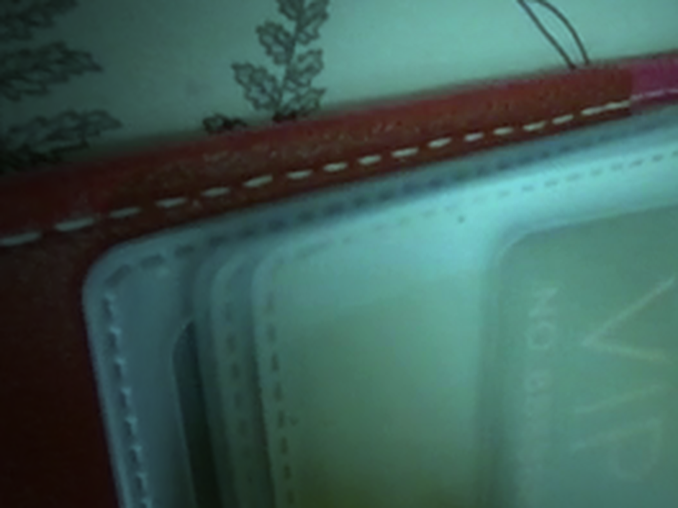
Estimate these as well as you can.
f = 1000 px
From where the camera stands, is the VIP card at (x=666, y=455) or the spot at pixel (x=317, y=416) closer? The spot at pixel (x=317, y=416).
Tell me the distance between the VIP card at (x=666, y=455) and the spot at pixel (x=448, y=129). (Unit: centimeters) 3.9 cm.
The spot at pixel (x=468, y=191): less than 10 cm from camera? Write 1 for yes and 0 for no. 1
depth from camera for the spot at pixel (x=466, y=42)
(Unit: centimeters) 7.6 cm.
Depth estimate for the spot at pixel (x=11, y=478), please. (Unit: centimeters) 6.6 cm.
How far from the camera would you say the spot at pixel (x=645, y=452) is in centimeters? 8.9 cm.
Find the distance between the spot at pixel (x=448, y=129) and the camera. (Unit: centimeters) 7.4 cm.
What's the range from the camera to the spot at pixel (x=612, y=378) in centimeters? 8.4 cm.
